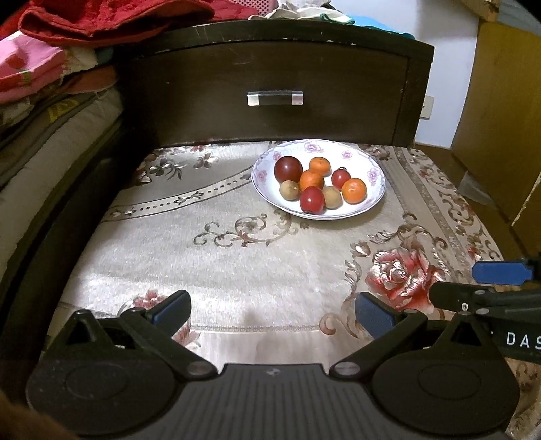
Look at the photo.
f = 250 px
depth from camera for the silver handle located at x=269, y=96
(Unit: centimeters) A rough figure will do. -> 36cm from the camera.
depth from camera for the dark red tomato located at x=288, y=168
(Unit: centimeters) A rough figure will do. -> 32cm from the camera.
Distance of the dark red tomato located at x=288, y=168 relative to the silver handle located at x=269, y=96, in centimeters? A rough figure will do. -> I'd say 14cm.
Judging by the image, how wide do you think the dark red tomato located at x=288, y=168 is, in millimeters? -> That'd be about 39mm.
